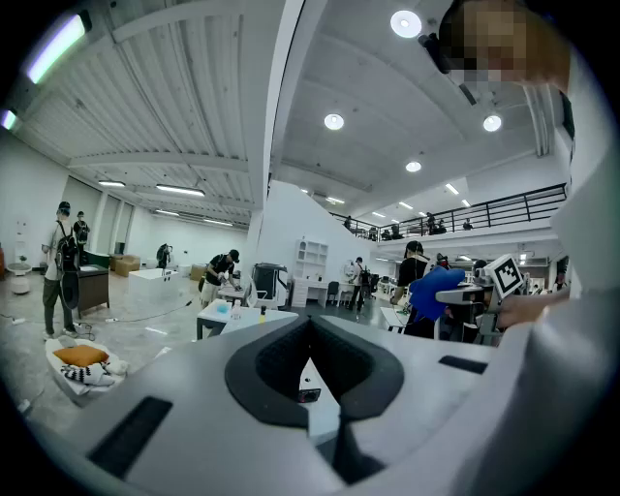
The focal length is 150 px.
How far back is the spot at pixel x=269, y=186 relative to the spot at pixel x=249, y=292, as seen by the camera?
1.45 m
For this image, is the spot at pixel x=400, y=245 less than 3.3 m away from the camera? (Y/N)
N
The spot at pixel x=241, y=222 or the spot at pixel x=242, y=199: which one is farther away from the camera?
The spot at pixel x=241, y=222
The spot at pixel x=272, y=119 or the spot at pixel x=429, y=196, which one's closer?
The spot at pixel x=272, y=119
